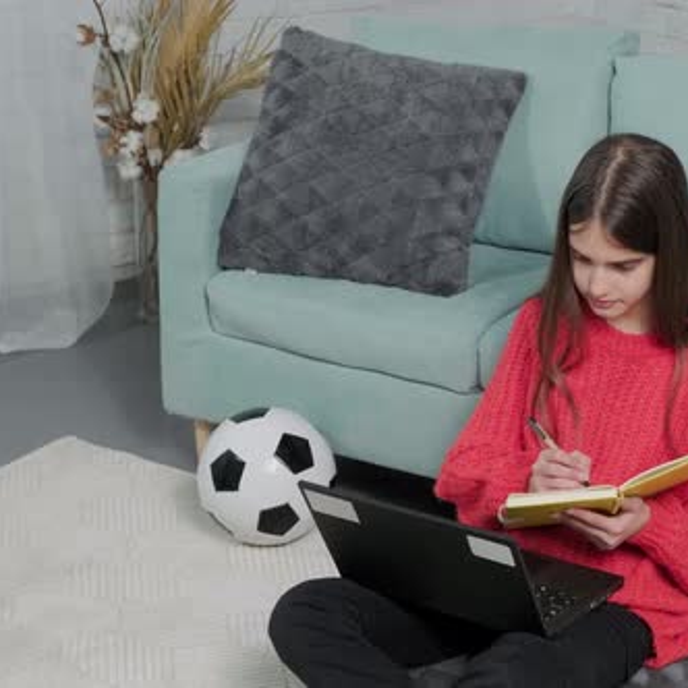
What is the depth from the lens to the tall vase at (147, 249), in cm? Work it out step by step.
Opposite edges: (147, 176), (148, 322)
Actual span across the view ~ 35.8 cm
Span in the image = sqrt((148 - 147)**2 + (322 - 176)**2) = 146 px
Focal length ~ 1540 px
Depth = focal length * actual span / span in the image = 1540 * 35.8 / 146 = 377.6 cm
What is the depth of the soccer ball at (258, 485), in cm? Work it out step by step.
Opposite edges: (195, 474), (336, 474)
Actual span across the view ~ 23.7 cm
Span in the image = 336 - 195 = 141 px
Depth = focal length * actual span / span in the image = 1540 * 23.7 / 141 = 258.9 cm
